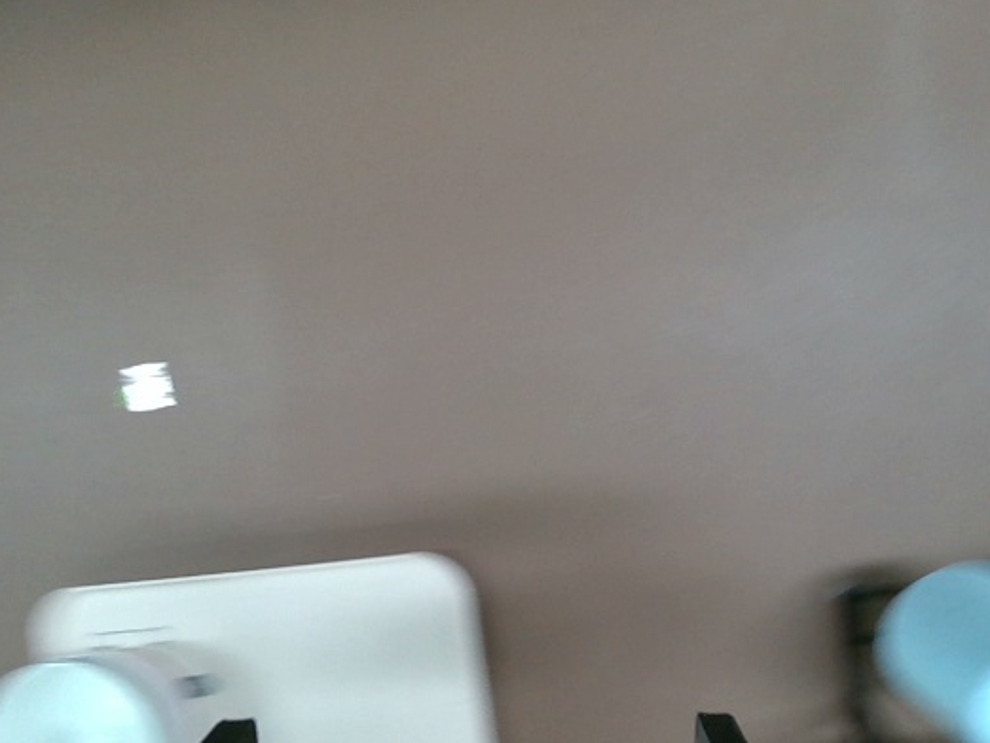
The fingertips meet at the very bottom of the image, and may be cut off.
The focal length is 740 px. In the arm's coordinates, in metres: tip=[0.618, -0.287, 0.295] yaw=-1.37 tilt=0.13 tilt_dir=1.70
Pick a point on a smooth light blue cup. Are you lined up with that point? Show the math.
Smooth light blue cup: pixel (973, 643)
Where the gripper would land: (575, 512)
Error right in the image ≈ 0.182 m
Error up in the image ≈ -0.038 m
Image right, in the arm's axes = (cos(yaw), sin(yaw)) = (cos(-1.37), sin(-1.37)) = (0.199, -0.980)
Image up, in the arm's axes = (-sin(yaw), cos(yaw)) = (0.980, 0.199)
Move = error right · image right + error up · image up = 0.182 · (0.199, -0.980) + (-0.038) · (0.980, 0.199) = (-0.001, -0.186) m
Goal = tip + move = (0.618, -0.287) + (-0.001, -0.186) = (0.617, -0.473) m
Distance to move = √((-0.001)² + (-0.186)²) = 0.186 m
Lined up (within 0.02 m)? 0.186 ≥ 0.02, so no
